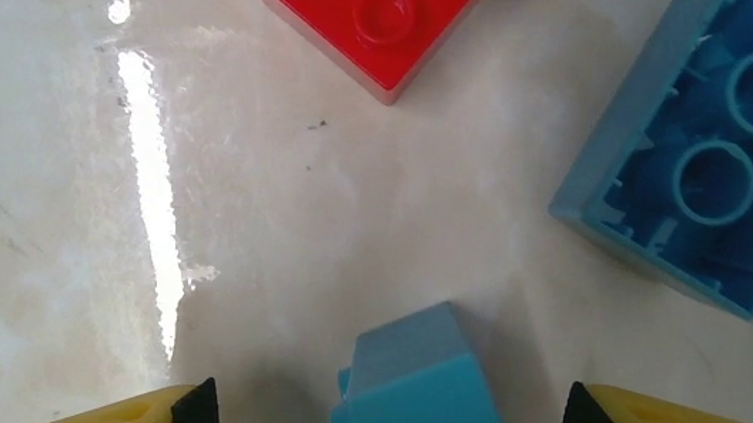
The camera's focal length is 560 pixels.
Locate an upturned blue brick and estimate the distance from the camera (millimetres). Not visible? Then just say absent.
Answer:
[708, 140], 87 mm
